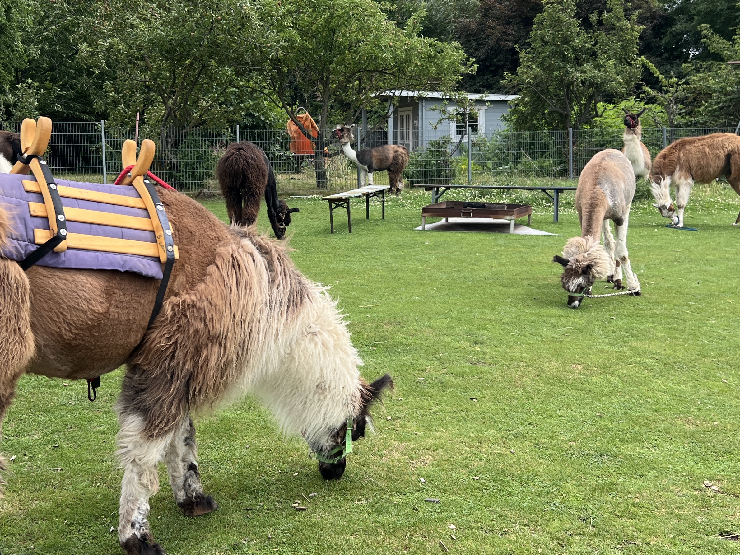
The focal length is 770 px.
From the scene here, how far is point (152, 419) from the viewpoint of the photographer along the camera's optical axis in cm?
305

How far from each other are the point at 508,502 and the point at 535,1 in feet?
124

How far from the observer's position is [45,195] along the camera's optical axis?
2.73m

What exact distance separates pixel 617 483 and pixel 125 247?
2.67 metres

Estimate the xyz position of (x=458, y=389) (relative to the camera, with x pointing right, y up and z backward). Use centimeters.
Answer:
(59, -75, -538)

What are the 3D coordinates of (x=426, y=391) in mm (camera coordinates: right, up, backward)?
(368, -756, -5334)

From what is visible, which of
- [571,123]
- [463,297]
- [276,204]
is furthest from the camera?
[571,123]

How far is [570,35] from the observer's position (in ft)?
81.5

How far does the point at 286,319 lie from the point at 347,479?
42.0 inches

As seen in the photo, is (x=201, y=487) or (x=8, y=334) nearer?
(x=8, y=334)

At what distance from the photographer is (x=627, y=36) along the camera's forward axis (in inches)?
984

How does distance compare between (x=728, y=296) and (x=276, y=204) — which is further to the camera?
(x=728, y=296)

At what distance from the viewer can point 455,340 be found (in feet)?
21.7

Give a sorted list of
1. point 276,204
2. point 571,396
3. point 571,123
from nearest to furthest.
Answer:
point 571,396 < point 276,204 < point 571,123

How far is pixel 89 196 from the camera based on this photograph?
291 cm

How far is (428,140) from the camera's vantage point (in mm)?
30875

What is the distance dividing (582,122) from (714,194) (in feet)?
21.8

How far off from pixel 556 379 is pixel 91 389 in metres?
3.40

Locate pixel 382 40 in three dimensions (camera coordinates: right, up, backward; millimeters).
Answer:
(339, 6714, -21374)

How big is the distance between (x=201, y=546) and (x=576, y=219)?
13.6 m

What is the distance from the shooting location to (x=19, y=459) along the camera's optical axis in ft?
13.5

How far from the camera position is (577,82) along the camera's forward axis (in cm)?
2510

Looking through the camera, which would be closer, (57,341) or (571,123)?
(57,341)
